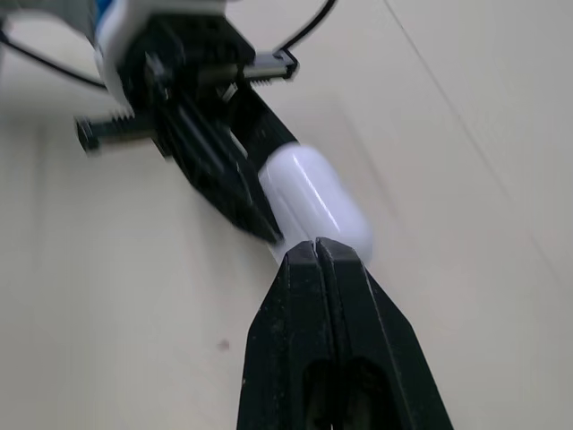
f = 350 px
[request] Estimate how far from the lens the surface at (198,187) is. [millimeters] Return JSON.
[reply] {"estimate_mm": 138}
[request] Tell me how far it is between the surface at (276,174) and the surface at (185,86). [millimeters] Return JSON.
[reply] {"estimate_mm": 52}
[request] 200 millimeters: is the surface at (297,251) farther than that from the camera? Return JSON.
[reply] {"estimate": false}
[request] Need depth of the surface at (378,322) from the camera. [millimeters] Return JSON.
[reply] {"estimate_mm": 63}
